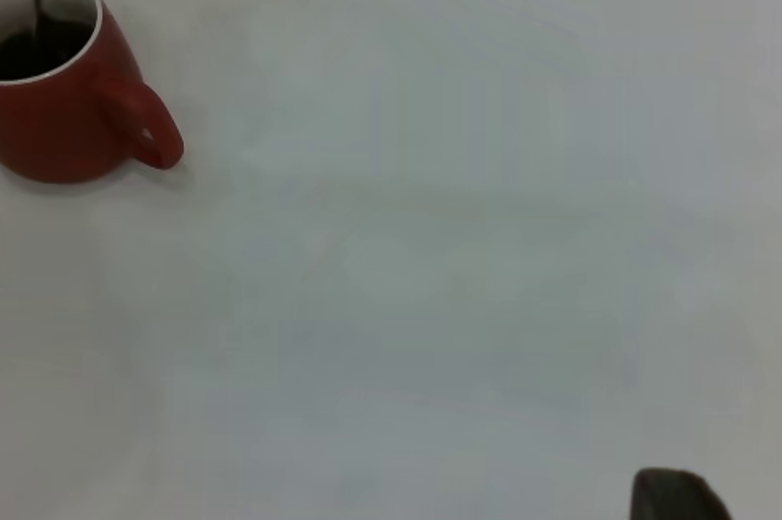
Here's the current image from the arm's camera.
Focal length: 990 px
How far does the handle @ (130, 96) extend at its longest? Answer in centimeters. Reply in plain English.
Answer: The maximum extent of the handle @ (130, 96) is roughly 5.8 cm.
To pick up the handle @ (130, 96), how wide is it across? Answer in centimeters. Reply in plain English.
Answer: From the image, the width of the handle @ (130, 96) is estimated at 2.9 cm.
Give me the depth of the handle @ (130, 96). Answer in centimeters. Reply in plain English.
Answer: Along the camera's viewing axis, the handle @ (130, 96) is 52.7 cm out.
